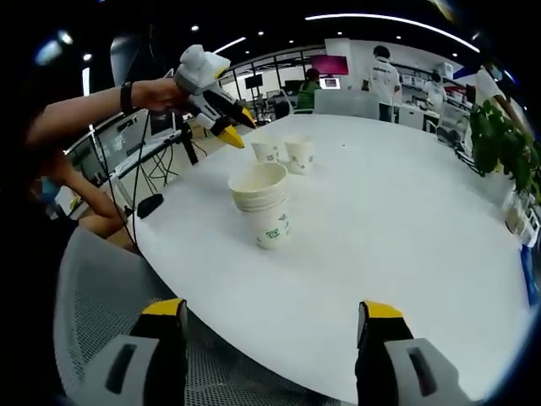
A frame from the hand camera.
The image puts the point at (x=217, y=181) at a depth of 48.1cm.
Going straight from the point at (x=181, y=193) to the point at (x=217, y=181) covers 12.0cm.
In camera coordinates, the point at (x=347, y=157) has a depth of 46.4cm.
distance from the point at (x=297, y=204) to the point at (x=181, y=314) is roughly 28.9cm
